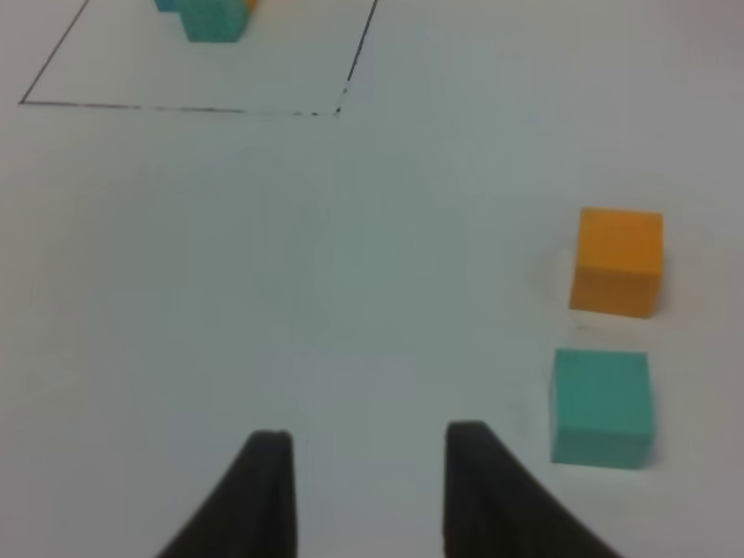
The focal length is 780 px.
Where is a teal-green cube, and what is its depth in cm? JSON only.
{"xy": [602, 407], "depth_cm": 34.5}
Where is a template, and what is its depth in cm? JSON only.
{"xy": [343, 80], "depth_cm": 55.9}
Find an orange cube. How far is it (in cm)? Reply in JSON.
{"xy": [618, 259], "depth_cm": 38.9}
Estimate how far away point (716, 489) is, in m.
0.35
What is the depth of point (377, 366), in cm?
40.8
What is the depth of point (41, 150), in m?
0.55
